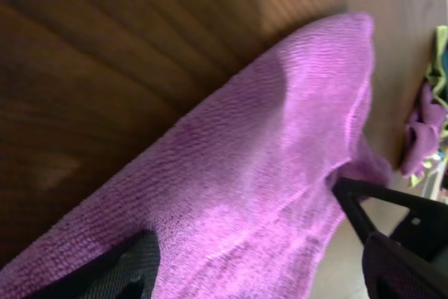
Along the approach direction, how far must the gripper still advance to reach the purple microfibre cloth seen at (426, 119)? 32.4 centimetres forward.
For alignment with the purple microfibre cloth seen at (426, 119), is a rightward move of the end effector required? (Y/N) Y
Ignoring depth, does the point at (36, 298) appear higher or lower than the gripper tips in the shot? Lower.
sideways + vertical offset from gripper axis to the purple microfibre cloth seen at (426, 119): 26.1 centimetres right, 6.8 centimetres down.
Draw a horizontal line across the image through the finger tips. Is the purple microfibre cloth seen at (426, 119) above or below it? Above.
